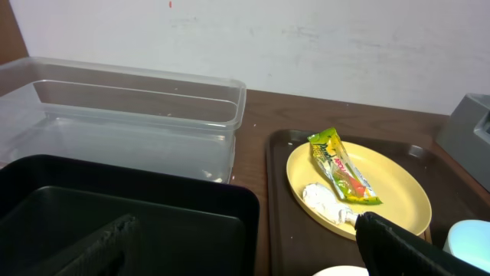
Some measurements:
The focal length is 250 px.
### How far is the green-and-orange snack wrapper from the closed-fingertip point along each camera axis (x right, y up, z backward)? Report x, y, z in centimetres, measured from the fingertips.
(14.1, -3.4, -22.8)

